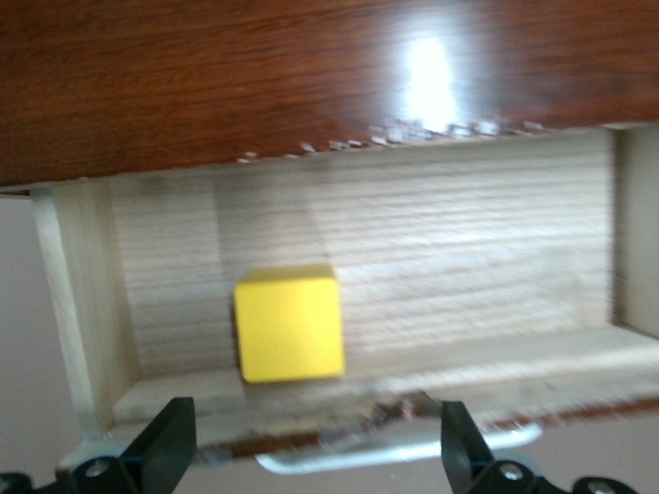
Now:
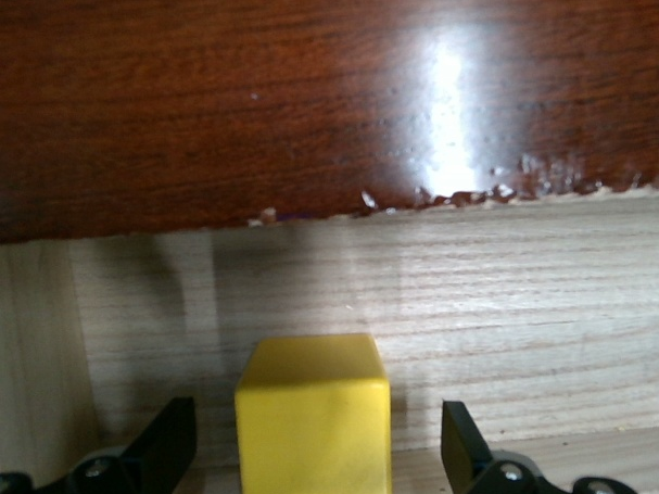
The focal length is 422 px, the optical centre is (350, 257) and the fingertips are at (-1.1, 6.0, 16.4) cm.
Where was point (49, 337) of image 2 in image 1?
[102, 264]
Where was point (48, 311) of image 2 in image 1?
[102, 246]
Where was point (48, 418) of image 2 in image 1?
[106, 319]
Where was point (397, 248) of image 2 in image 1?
[349, 199]
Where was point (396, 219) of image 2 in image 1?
[346, 178]
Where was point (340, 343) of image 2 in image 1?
[309, 267]
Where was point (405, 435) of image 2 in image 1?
[362, 341]
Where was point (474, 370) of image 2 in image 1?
[411, 290]
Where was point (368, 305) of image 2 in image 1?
[330, 243]
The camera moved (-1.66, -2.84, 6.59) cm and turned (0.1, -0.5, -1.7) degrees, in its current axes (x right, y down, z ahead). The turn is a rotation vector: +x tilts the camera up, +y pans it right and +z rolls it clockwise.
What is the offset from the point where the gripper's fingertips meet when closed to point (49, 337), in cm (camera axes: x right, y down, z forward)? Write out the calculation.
In image 1: (102, 264)
Lens distortion: small
With the camera's turn undone = (102, 264) rotated by (-0.1, 0.5, 1.7) degrees = (107, 257)
Disparity in y = 257 - 337 = -80 px
Pixels from centre = 257 - 257 = 0 px
Depth = (focal length * move down - pixels from centre * move ahead) / disparity = (422 * (-2.84) - 0 * 6.59) / (-80) = (-1198.48 - 0) / (-80) = -1198.48 / (-80) = 15.0 cm
Right of the camera = (x - centre x) * depth / focal length = (49 - 350) * 15.0 / 422 = -10.7 cm
Down from the camera = (y - centre y) * depth / focal length = (337 - 257) * 15.0 / 422 = 2.8 cm
Offset = (right, down, depth) - fingertips = (-10.7, 2.8, 15.0) - (-1.1, 6.0, 16.4) = (-9.6, -3.2, -1.4) cm
Would the fingertips close on that exact spot? no
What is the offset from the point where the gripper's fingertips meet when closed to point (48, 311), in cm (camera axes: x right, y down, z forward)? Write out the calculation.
In image 1: (102, 246)
Lens distortion: small
With the camera's turn undone = (102, 246) rotated by (-0.1, 0.5, 1.7) degrees = (107, 240)
Disparity in y = 240 - 311 = -71 px
Pixels from centre = 240 - 257 = -17 px
Depth = (focal length * move down - pixels from centre * move ahead) / disparity = (422 * (-2.84) - (-17) * 6.59) / (-71) = (-1198.48 - (-112.03)) / (-71) = -1086.45 / (-71) = 15.3 cm
Right of the camera ~ -11.1 cm
Down from the camera ~ 2.0 cm
Offset = (right, down, depth) - fingertips = (-11.1, 2.0, 15.3) - (-1.1, 6.0, 16.4) = (-10.0, -4.0, -1.1) cm
Would the fingertips close on that exact spot? no
